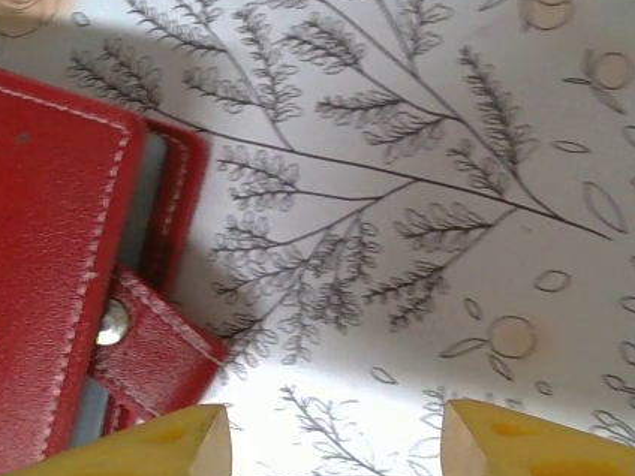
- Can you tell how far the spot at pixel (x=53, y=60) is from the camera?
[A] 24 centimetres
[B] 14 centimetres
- B
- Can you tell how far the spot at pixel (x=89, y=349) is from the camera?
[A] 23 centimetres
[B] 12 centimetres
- B
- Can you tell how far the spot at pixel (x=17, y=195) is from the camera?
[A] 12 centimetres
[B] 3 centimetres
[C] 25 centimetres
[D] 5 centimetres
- A
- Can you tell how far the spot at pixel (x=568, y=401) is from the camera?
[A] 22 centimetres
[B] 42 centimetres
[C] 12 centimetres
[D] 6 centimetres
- C
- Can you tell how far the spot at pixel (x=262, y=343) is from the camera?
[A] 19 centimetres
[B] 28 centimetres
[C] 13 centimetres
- C
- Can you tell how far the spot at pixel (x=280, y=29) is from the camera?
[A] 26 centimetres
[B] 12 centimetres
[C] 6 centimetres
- B
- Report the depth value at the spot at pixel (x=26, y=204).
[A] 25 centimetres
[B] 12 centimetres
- B
